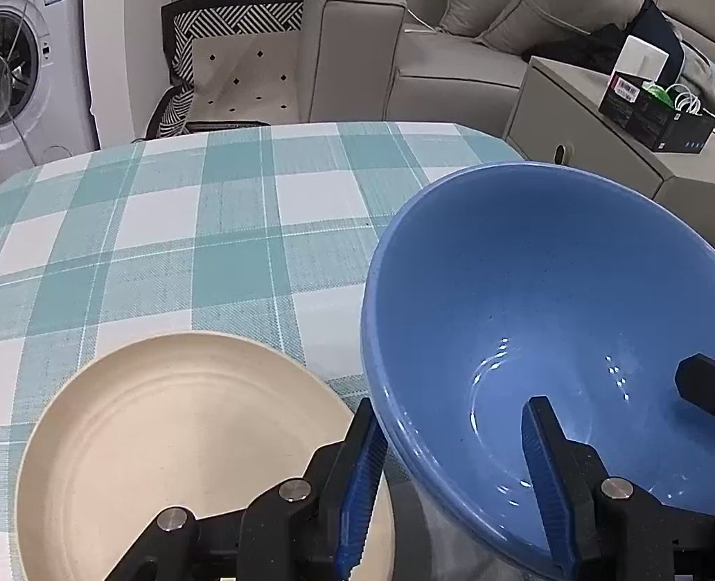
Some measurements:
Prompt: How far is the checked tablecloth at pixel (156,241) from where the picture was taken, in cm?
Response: 33cm

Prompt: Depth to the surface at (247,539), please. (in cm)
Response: 7cm

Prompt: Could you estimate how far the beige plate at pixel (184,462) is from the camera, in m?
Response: 0.21m

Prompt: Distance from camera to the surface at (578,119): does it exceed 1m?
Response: no

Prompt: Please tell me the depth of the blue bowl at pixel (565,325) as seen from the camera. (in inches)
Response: 7in

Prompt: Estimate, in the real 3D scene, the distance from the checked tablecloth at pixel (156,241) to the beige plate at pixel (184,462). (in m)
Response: 0.20m

